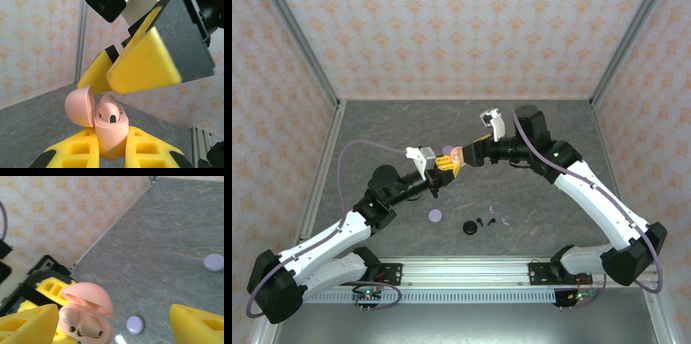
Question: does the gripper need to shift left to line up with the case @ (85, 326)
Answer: yes

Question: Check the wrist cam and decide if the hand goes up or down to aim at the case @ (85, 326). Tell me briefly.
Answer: Needs to go down.

